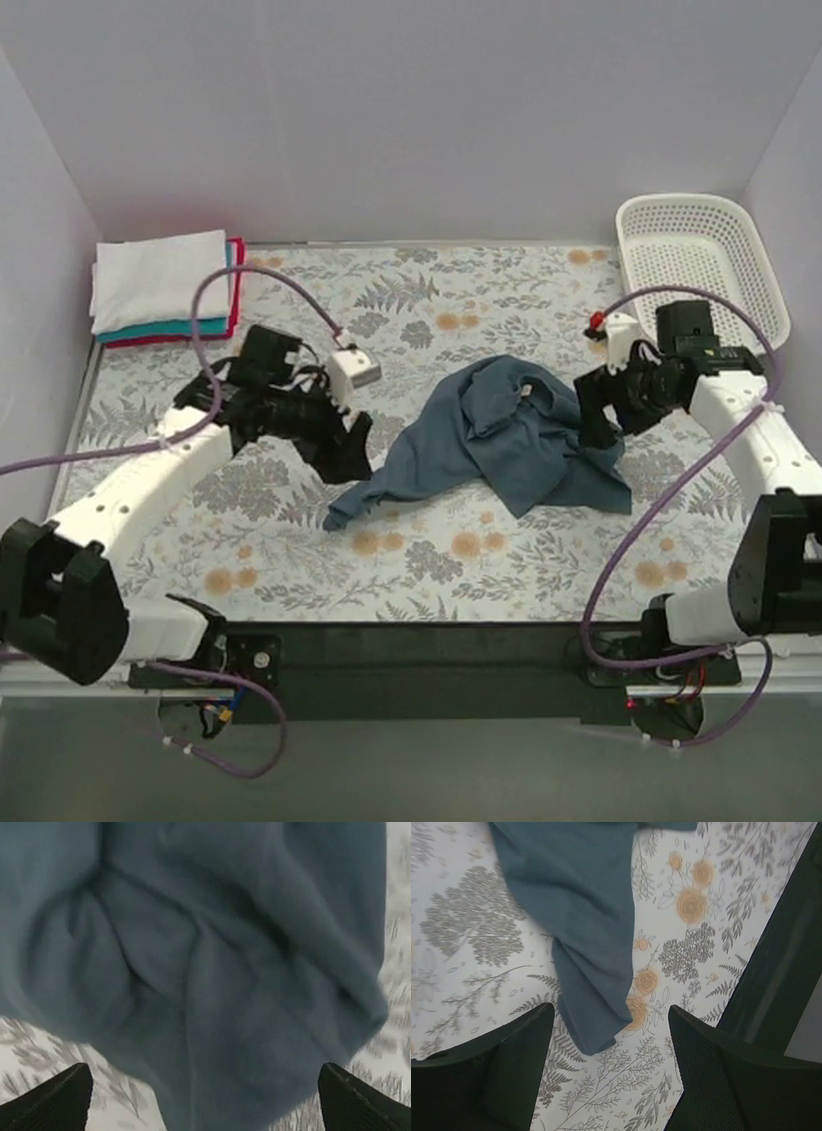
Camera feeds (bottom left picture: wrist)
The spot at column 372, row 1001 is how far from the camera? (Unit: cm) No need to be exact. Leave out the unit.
20
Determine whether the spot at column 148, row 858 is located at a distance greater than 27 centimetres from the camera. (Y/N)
N
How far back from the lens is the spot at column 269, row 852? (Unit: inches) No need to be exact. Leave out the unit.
7
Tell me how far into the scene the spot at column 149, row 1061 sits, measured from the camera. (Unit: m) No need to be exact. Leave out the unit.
0.23
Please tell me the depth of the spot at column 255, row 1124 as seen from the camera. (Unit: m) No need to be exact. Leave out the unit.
0.21
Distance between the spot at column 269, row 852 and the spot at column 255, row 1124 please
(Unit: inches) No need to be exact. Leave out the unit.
5
